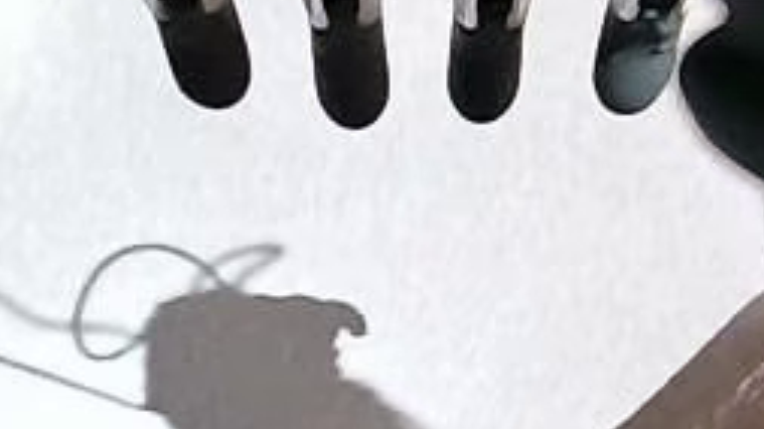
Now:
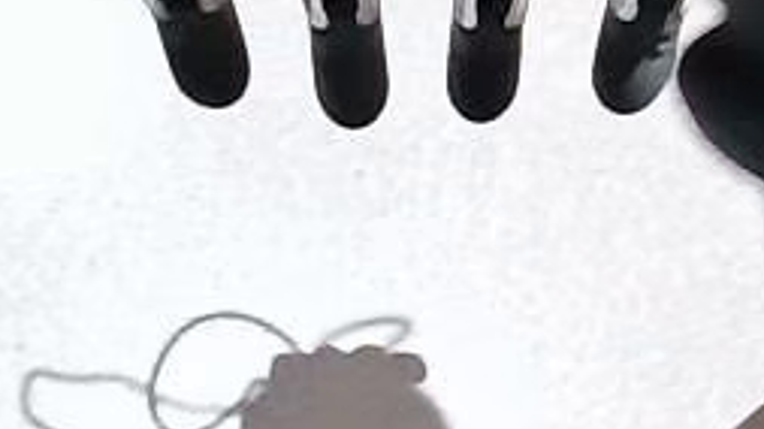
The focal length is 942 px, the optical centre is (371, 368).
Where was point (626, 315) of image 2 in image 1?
[512, 324]
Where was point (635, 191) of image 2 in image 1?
[528, 207]
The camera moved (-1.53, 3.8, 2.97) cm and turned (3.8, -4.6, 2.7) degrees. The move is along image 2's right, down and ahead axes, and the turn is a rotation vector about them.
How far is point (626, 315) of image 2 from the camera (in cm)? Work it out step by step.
Match in image 1: (512, 324)
Lens distortion: small
With the camera's turn undone = (512, 324) rotated by (-3.8, 4.6, -2.7) degrees = (589, 378)
Parallax in y = 378 − 315 = 63 px
Pixels from centre = 378 − 368 = 10 px
Depth = (focal length × move down − pixels from centre × move ahead) ÷ parallax = (942 × 3.8 − 10 × 2.97) ÷ 63 = (3579.6 − 29.7) ÷ 63 = 3549.9 ÷ 63 = 56.3 cm
